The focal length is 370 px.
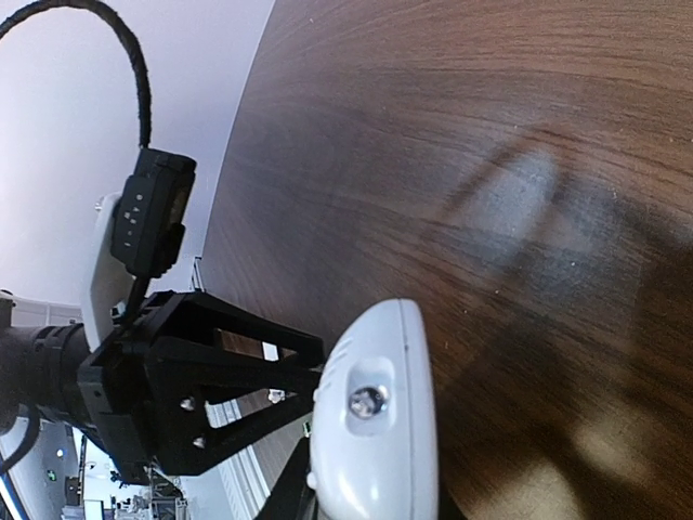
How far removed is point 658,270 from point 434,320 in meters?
0.088

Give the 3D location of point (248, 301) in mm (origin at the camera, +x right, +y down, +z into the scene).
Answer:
(-105, 44, 361)

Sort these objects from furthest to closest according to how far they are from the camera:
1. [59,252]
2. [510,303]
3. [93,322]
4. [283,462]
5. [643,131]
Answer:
[59,252] → [283,462] → [93,322] → [510,303] → [643,131]

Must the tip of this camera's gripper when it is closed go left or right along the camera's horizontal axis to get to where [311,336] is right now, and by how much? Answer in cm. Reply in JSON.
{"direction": "left", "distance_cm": 2.3}

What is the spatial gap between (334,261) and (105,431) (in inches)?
6.10

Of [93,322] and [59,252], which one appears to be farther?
[59,252]

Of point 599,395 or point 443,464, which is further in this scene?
point 443,464

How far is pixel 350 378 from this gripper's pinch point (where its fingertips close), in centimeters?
5.0

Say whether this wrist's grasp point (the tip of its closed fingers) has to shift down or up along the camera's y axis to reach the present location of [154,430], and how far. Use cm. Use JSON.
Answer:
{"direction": "down", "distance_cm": 2.1}

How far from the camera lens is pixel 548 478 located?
0.292 ft

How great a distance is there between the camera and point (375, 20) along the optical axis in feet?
0.719

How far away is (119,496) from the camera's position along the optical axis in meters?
2.338

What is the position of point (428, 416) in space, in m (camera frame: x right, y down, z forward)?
(0.012, 0.024, 0.052)

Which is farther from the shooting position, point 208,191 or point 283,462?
point 208,191

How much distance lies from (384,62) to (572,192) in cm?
15.0

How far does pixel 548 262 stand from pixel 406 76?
130mm

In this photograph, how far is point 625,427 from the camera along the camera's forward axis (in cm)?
7.3

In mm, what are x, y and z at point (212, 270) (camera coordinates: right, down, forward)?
(-216, 19, 545)

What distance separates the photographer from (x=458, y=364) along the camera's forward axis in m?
0.130

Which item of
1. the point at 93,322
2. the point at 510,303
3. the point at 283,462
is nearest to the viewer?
the point at 510,303

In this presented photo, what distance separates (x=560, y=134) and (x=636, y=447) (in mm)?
99

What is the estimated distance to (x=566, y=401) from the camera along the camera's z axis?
0.091 meters

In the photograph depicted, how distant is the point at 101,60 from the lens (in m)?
0.483

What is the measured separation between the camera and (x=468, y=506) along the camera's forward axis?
11.1cm

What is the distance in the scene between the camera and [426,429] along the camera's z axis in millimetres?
50

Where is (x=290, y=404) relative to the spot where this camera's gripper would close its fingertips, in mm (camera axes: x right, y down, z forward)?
(-29, 12, 65)

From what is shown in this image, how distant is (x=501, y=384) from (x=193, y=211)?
0.655 metres
